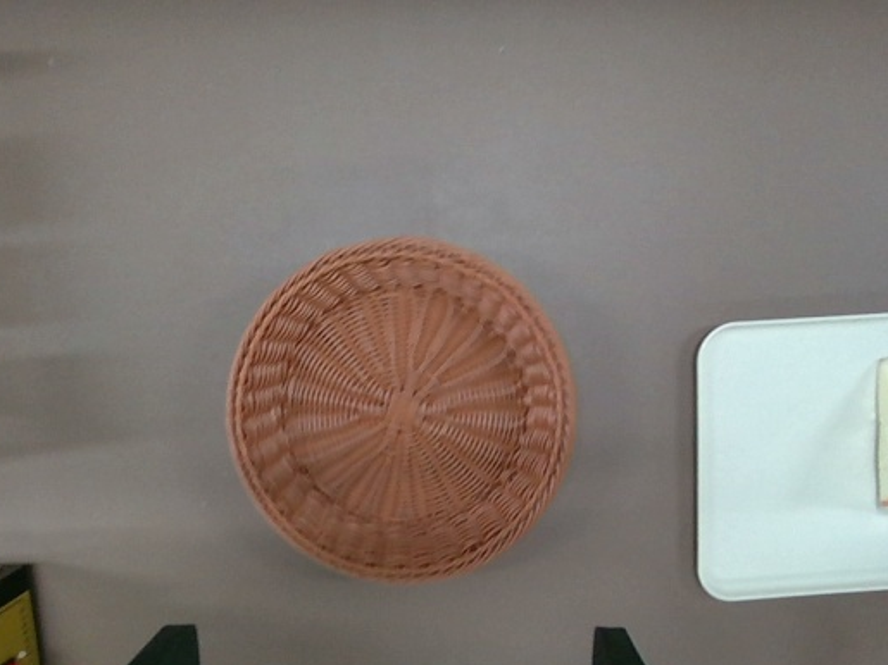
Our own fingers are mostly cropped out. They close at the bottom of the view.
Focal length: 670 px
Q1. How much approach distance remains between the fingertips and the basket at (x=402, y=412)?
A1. About 45 centimeters

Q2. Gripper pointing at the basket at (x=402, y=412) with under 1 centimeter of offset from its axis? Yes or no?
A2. No

